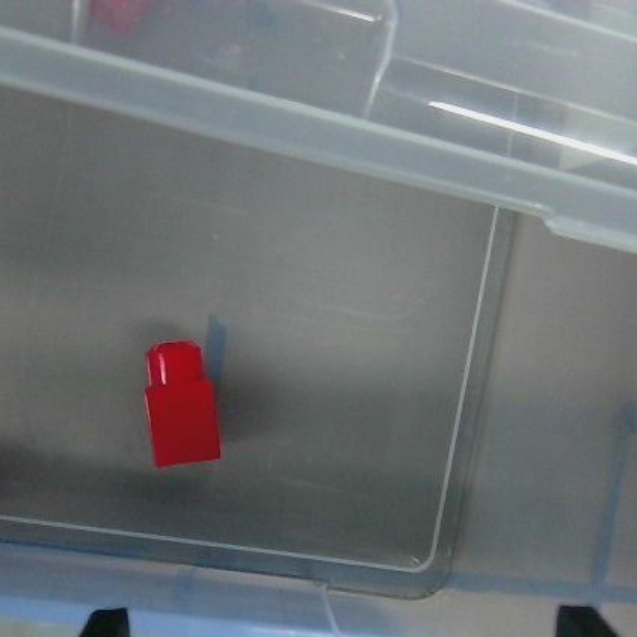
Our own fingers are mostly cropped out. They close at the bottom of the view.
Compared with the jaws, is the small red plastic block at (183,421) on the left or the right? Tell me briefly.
Confirmed: left.
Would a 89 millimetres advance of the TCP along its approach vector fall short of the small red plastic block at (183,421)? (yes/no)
Yes.
